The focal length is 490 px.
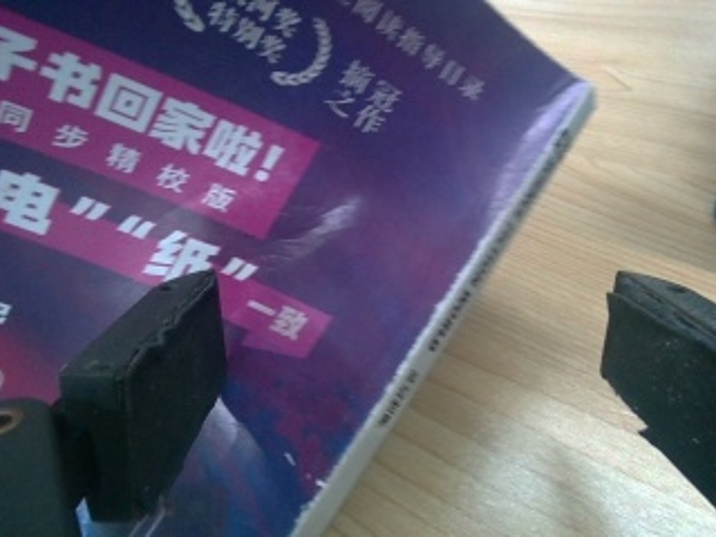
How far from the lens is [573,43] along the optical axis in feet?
0.792

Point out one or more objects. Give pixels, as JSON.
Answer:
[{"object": "purple cover", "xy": [175, 168]}]

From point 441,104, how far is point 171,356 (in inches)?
3.53

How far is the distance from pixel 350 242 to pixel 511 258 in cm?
7.7

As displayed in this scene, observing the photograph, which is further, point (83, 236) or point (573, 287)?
point (573, 287)

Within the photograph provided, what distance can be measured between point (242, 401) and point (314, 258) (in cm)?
3.7

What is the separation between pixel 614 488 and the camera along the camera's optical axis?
0.124 m

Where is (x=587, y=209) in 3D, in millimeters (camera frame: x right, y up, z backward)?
(85, 22, -178)

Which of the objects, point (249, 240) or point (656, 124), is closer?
point (249, 240)

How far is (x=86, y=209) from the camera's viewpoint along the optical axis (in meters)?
0.109

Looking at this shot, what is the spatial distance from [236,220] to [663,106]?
18.9 cm

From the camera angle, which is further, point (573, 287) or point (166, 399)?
point (573, 287)

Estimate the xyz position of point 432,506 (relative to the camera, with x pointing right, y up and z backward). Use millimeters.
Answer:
(20, -64, -130)

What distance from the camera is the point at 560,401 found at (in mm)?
140

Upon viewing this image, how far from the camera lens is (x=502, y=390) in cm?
14.5

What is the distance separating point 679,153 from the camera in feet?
0.606

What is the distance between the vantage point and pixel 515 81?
123 mm

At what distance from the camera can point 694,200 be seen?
0.171 metres
